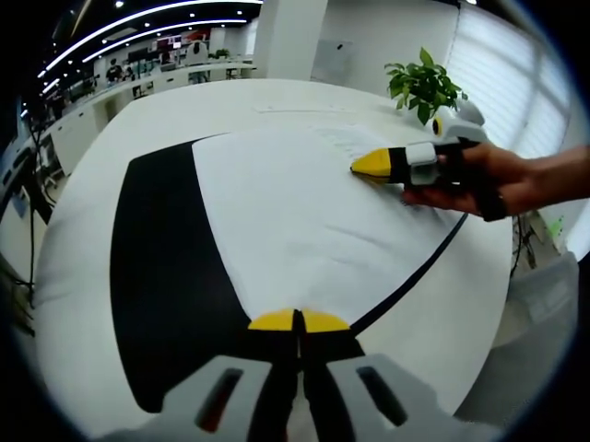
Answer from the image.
Now determine: pixel 383,226 or pixel 348,189, which is farther from the camera?
pixel 348,189
Looking at this photo, would you say pixel 405,190 is nearer to the camera than pixel 312,146? (Y/N)
Y.
What depth does the camera see pixel 356,301 at in cm? Roughly is fine.
13
Compare pixel 182,279 with pixel 359,365: which one is closer to the camera?
pixel 359,365
